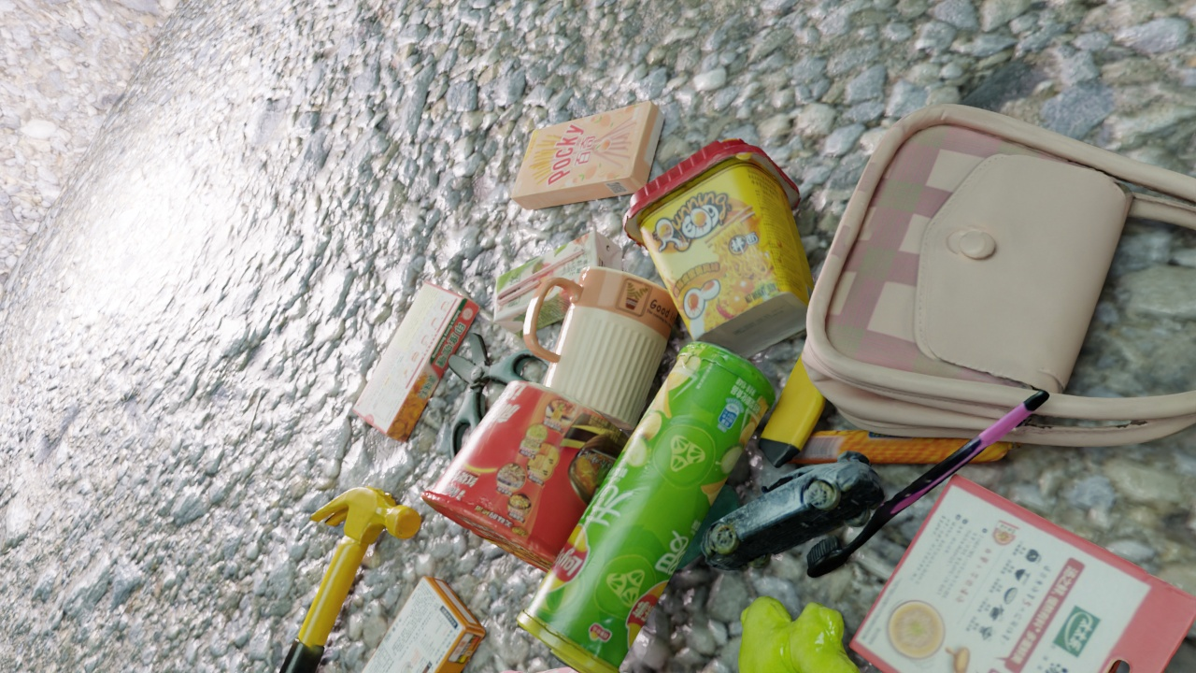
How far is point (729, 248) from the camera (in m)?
0.562
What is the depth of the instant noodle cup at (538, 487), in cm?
63.1
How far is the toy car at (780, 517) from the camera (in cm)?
53.5
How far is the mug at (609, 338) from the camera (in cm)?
66.2
